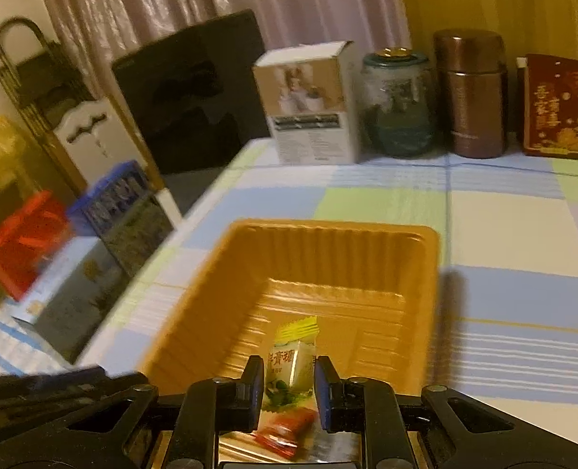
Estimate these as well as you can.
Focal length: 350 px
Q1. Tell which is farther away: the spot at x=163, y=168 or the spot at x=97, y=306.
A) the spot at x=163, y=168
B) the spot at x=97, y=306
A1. A

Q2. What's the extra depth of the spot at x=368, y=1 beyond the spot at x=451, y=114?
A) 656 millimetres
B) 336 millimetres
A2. A

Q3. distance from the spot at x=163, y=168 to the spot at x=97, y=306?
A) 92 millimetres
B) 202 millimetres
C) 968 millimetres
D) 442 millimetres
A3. D

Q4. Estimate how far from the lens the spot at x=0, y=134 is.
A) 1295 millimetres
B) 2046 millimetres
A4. A

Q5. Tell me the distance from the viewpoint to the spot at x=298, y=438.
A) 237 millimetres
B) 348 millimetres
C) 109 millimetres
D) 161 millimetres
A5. A

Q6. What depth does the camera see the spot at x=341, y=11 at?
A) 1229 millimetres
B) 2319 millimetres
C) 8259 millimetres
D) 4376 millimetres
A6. A

